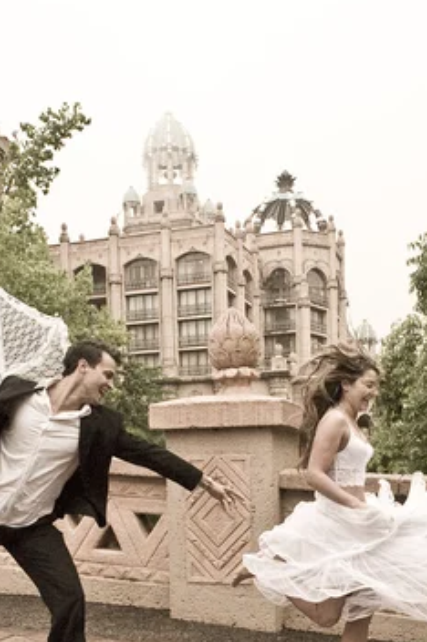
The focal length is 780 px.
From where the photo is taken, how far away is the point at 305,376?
3950 mm

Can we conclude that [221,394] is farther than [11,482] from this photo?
Yes

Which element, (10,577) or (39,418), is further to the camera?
(10,577)

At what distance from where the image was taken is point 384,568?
11.5ft

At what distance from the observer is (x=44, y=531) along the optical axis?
12.1 feet

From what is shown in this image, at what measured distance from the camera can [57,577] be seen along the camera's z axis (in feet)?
11.6

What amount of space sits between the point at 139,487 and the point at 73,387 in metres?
2.35

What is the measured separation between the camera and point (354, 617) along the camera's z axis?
357 cm

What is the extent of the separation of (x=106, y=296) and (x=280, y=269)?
17.9 metres

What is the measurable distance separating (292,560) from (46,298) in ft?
45.6

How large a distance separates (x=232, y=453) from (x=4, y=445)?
6.49 ft

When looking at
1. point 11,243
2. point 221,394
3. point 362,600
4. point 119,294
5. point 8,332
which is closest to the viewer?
point 362,600

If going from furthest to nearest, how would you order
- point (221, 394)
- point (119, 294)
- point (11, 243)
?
point (119, 294), point (11, 243), point (221, 394)

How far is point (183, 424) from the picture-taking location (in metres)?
5.31

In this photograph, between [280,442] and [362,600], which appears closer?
[362,600]

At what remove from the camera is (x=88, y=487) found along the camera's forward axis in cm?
364

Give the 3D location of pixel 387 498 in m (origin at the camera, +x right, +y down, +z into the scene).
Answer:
(0.88, 0.90, 3.94)

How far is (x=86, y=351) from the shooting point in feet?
11.8

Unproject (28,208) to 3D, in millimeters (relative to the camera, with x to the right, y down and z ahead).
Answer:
(-4347, -2619, 18470)

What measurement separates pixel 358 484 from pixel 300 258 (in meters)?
74.0

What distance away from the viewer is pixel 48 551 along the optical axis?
3.62 metres

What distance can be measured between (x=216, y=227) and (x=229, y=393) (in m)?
64.8

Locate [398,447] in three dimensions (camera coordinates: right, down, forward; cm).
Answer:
(274, 188, 1157)
